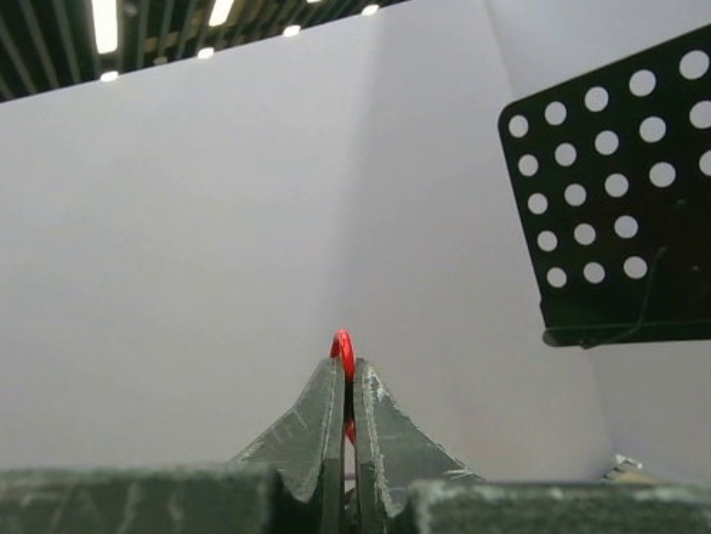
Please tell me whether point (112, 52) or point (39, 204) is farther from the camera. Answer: point (112, 52)
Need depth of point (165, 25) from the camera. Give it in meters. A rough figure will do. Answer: 3.73
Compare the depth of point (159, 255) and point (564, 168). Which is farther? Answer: point (159, 255)
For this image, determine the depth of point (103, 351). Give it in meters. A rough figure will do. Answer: 0.76
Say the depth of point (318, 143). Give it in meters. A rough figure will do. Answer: 0.88
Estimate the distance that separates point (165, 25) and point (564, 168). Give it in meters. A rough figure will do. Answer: 3.75
